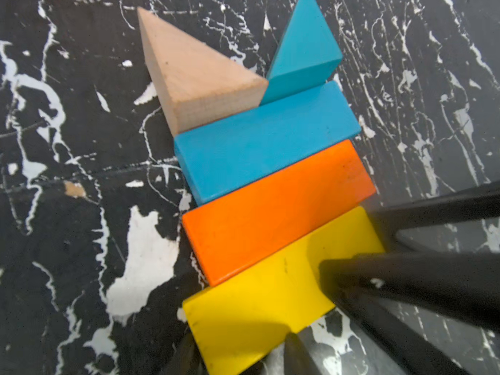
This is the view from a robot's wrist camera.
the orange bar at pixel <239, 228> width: 1.0 inches
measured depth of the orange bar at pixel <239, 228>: 3.4 inches
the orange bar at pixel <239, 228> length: 2.9 inches
